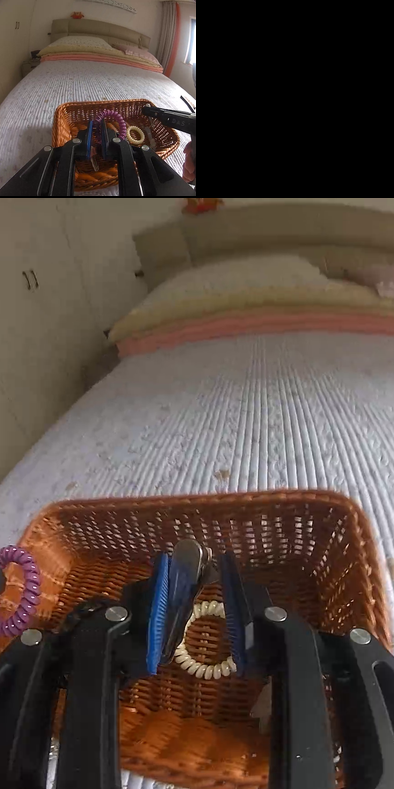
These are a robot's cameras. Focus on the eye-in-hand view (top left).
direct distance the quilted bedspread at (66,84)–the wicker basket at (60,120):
27.6 cm
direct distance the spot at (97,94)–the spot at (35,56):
161.9 cm
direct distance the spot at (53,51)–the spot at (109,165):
100.7 cm
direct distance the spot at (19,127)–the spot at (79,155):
24.1 cm
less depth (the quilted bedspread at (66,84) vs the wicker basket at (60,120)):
the wicker basket
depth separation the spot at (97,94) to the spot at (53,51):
40.2 cm
